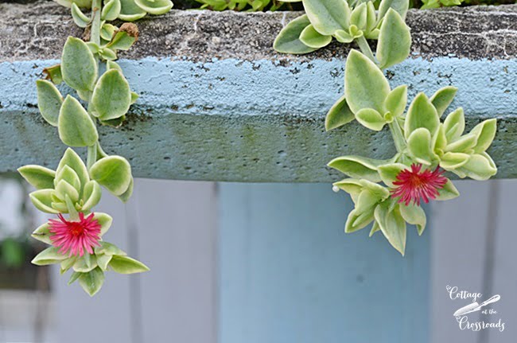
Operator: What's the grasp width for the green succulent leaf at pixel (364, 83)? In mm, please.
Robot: 12mm
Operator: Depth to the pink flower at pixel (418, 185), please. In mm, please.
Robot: 265mm
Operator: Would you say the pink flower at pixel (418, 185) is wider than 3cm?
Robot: no
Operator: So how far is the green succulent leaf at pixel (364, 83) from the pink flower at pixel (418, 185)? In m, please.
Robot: 0.032m
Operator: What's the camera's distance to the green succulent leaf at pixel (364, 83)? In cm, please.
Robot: 27.2cm
